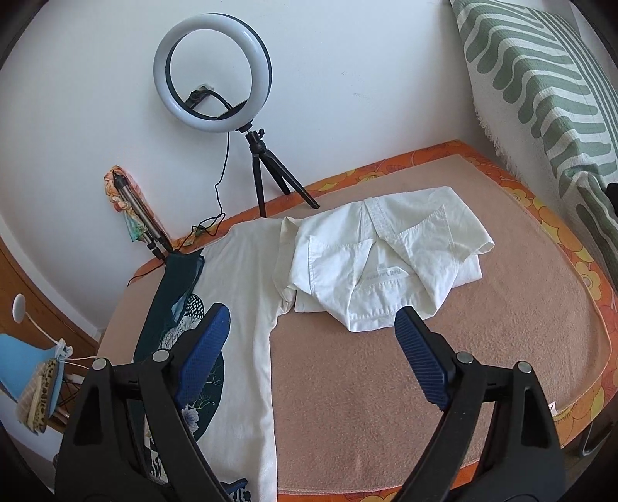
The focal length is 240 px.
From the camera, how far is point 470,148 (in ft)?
1.49

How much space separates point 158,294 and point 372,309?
1.700 feet

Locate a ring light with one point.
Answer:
[213, 77]

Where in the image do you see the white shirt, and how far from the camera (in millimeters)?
[386,267], 274 millimeters

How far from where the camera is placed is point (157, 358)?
2.52 inches

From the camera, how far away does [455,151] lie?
18.31 inches

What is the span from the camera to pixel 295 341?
0.29m

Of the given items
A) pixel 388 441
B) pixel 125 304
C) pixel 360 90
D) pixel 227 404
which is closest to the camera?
pixel 388 441

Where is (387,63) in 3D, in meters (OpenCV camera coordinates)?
(0.168, -0.399, 0.391)

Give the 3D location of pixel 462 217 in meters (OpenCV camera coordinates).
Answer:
(0.190, -0.034, 0.254)

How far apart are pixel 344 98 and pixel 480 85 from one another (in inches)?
12.75

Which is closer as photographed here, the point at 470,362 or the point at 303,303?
the point at 470,362

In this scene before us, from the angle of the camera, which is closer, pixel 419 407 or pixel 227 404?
pixel 419 407

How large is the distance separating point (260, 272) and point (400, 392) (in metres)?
0.30

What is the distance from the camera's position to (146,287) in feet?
1.95

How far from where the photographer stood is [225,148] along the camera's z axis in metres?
0.52

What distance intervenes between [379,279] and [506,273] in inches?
6.78

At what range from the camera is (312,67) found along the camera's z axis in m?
0.40

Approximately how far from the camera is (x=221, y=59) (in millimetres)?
369
